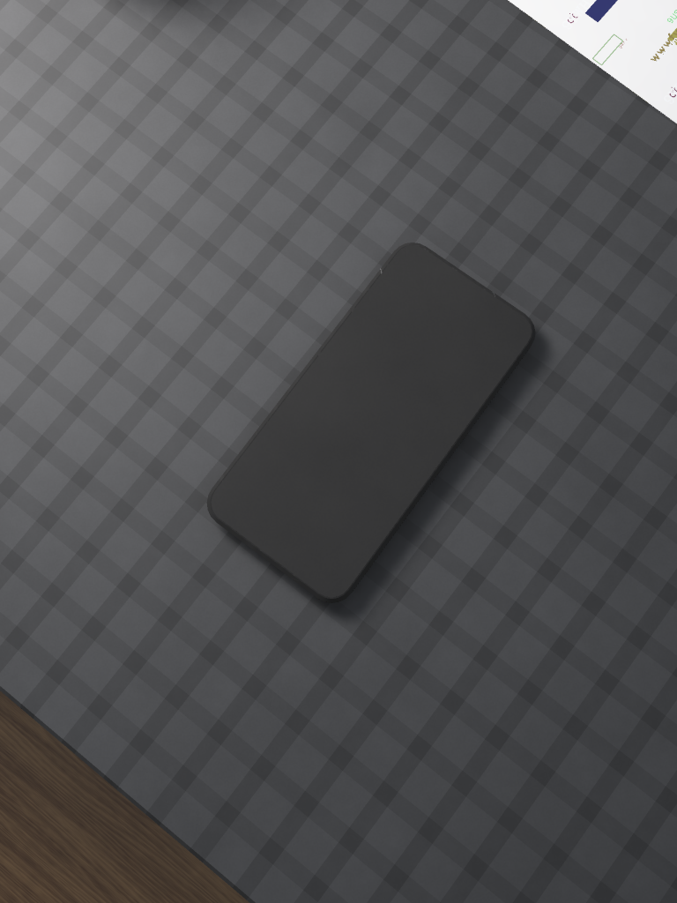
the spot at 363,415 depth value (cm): 37.8
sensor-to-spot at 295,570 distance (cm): 36.7
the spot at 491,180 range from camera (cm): 40.4
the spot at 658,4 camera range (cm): 41.8
